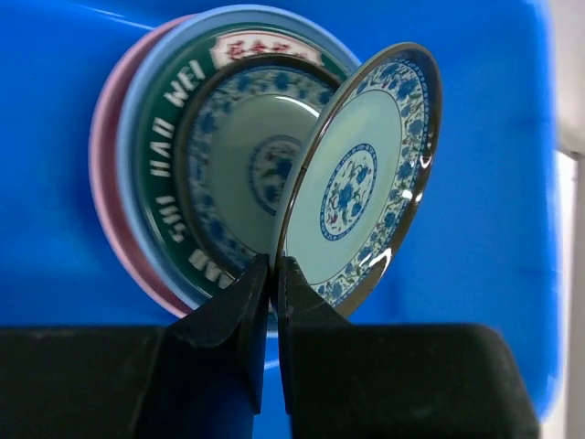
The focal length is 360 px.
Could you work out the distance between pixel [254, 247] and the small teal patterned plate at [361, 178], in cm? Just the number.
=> 7.1
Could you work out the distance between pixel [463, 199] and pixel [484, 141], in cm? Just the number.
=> 4.8
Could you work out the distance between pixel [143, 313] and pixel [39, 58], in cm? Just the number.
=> 15.3
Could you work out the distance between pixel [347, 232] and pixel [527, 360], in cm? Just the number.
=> 18.2
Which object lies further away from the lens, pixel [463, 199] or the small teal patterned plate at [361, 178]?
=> pixel [463, 199]
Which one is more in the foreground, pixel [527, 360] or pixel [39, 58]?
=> pixel [39, 58]
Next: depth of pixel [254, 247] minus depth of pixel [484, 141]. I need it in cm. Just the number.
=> -7.3
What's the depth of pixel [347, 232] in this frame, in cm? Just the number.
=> 19.5
